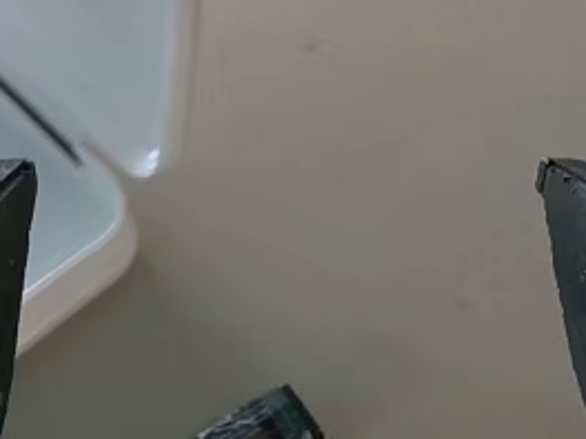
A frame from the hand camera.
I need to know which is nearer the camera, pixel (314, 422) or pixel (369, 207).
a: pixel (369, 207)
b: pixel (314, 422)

b: pixel (314, 422)

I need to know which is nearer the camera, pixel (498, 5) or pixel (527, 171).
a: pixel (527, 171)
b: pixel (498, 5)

a: pixel (527, 171)

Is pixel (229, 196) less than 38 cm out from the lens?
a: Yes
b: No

a: Yes

